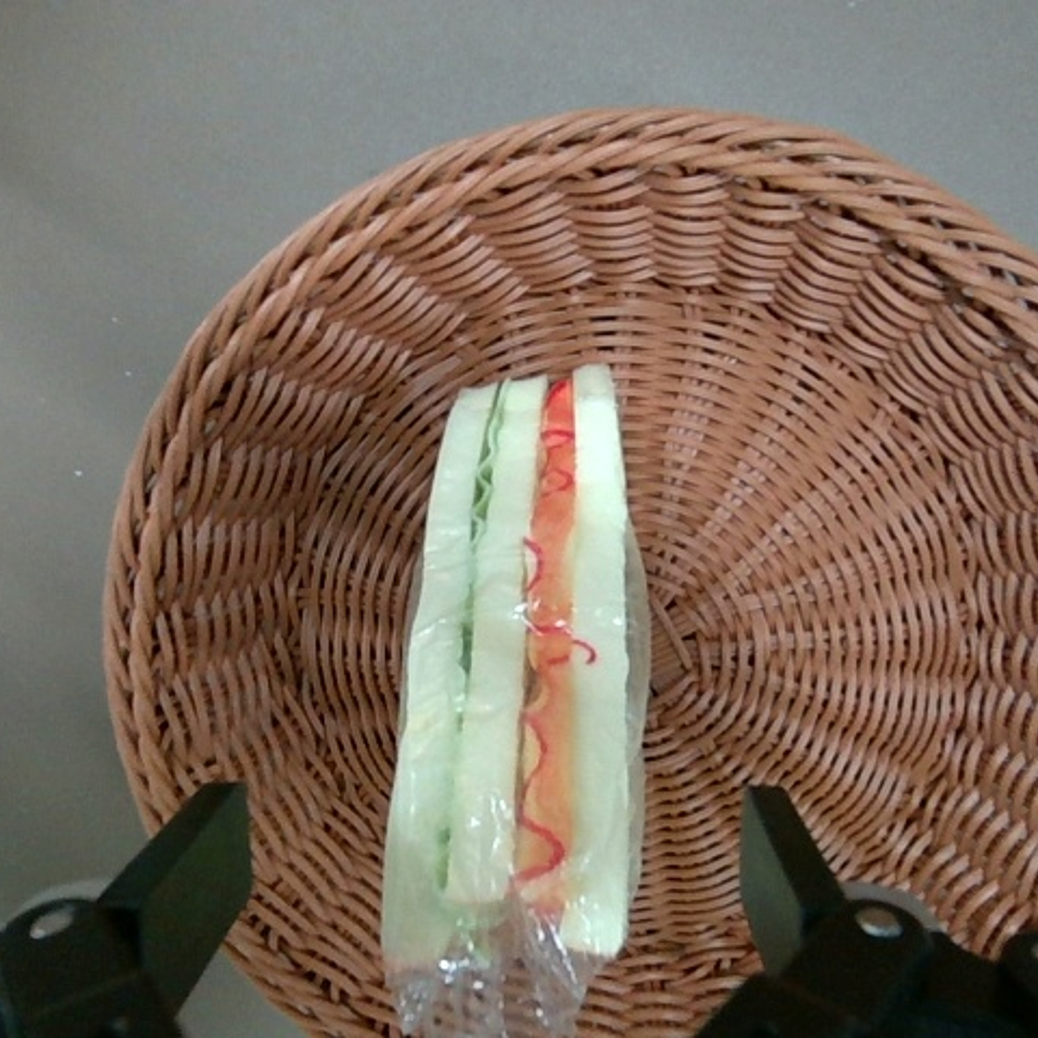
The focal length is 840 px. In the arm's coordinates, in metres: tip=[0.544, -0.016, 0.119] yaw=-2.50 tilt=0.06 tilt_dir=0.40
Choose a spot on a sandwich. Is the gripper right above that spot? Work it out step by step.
Sandwich: pixel (517, 651)
Where the gripper would land: (504, 788)
Gap right in the image ≈ 0.001 m
Gap up in the image ≈ 0.022 m
Image right, in the arm's axes = (cos(yaw), sin(yaw)) = (cos(-2.50), sin(-2.50)) = (-0.801, -0.598)
Image up, in the arm's axes = (-sin(yaw), cos(yaw)) = (0.598, -0.801)
Move = gap right · image right + gap up · image up = 0.001 · (-0.801, -0.598) + 0.022 · (0.598, -0.801) = (0.012, -0.018) m
Goal = tip + move = (0.544, -0.016) + (0.012, -0.018) = (0.556, -0.034) m
Length of the move = √(0.012² + (-0.018)²) = 0.022 m
Lined up (within 0.02 m)? 0.022 ≥ 0.02, so no
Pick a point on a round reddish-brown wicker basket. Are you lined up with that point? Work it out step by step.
Round reddish-brown wicker basket: pixel (905, 543)
Where the gripper would land: (504, 788)
Gap right in the image ≈ 0.110 m
Gap up in the image ≈ 0.032 m
Image right, in the arm's axes = (cos(yaw), sin(yaw)) = (cos(-2.50), sin(-2.50)) = (-0.801, -0.598)
Image up, in the arm's axes = (-sin(yaw), cos(yaw)) = (0.598, -0.801)
Move = gap right · image right + gap up · image up = 0.110 · (-0.801, -0.598) + 0.032 · (0.598, -0.801) = (-0.069, -0.091) m
Goal = tip + move = (0.544, -0.016) + (-0.069, -0.091) = (0.475, -0.107) m
Length of the move = √((-0.069)² + (-0.091)²) = 0.114 m
Lined up (within 0.02 m)? 0.114 ≥ 0.02, so no
